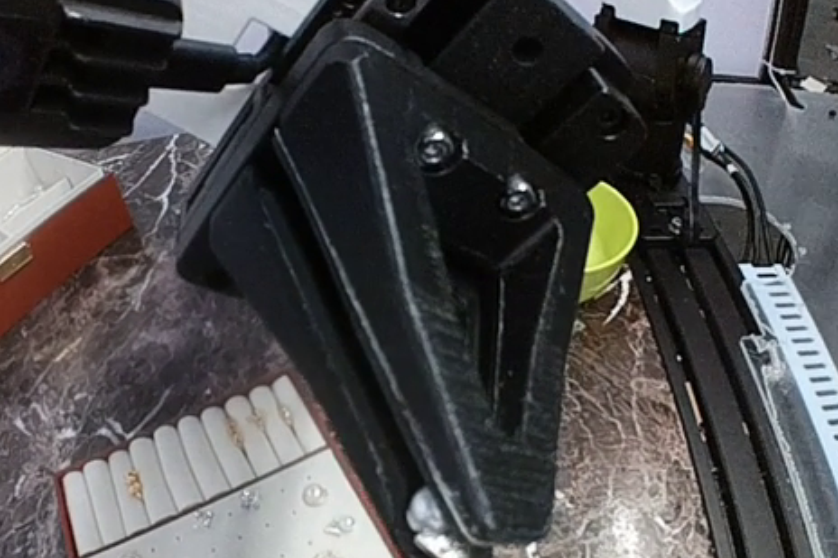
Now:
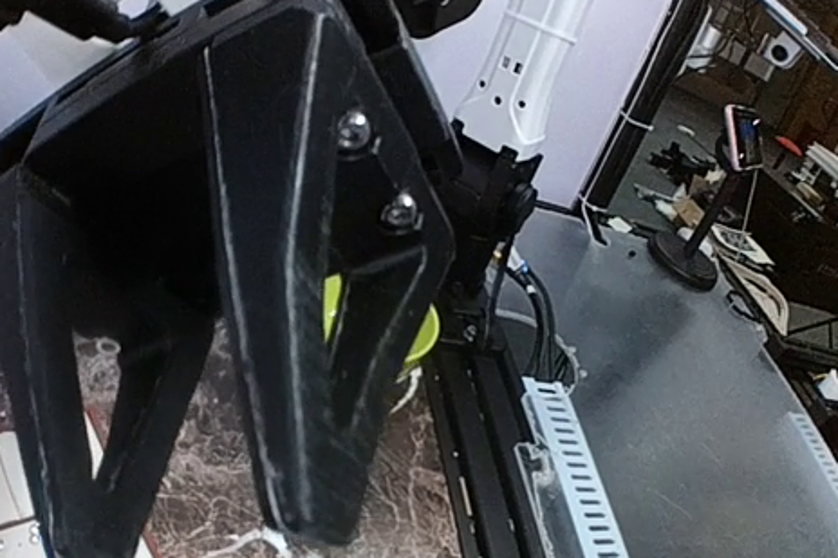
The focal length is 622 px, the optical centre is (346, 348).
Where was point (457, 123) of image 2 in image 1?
[608, 9]
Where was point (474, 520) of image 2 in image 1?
[704, 428]
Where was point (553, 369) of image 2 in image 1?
[771, 250]
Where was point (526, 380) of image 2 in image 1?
[743, 266]
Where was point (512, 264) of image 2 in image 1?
[706, 145]
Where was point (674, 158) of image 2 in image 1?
out of view
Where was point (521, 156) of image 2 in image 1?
[682, 26]
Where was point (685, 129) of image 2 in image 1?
out of view
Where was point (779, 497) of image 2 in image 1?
out of view
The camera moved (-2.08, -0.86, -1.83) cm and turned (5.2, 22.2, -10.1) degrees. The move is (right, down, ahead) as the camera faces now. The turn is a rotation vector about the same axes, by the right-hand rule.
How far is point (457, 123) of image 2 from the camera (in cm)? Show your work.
Match in image 1: (608, 9)
Lens distortion: too large to triangulate
Depth by eye: about 44.7 cm
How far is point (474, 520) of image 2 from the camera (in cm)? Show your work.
Match in image 1: (704, 428)
Lens distortion: too large to triangulate
Depth by eye: about 37.9 cm
